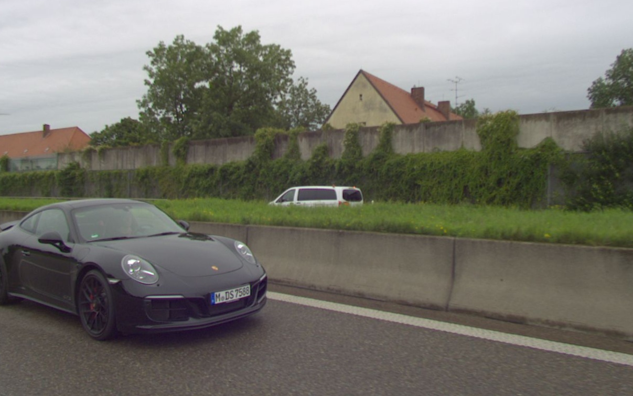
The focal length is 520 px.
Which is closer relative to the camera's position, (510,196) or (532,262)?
(532,262)

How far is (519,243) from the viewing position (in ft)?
18.9

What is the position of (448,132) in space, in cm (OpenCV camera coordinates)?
(821, -401, 3319)

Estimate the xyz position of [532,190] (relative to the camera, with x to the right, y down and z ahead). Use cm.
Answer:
(1197, -39, 2978)

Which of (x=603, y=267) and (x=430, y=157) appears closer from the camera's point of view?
(x=603, y=267)

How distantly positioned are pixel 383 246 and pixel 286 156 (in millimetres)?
33143

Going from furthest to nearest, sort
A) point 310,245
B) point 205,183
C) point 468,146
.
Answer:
point 205,183 > point 468,146 > point 310,245

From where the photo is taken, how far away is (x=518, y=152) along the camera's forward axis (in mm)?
30450

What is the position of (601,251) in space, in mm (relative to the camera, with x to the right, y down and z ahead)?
(2757, 499, 5245)

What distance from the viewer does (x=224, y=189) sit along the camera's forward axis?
1700 inches

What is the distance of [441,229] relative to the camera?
654cm

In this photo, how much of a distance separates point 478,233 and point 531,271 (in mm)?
861

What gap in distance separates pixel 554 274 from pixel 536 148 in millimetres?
26582

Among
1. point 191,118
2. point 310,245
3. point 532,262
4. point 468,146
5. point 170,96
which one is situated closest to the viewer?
point 532,262

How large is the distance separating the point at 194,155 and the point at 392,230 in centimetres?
4093

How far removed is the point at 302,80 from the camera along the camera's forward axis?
68.1 meters

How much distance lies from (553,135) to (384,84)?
20585 mm

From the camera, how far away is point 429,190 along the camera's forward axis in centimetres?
3292

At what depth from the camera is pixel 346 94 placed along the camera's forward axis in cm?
4492

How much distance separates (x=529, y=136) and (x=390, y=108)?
47.1 feet

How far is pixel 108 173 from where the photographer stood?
51919mm

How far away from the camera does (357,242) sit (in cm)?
706

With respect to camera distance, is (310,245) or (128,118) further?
(128,118)
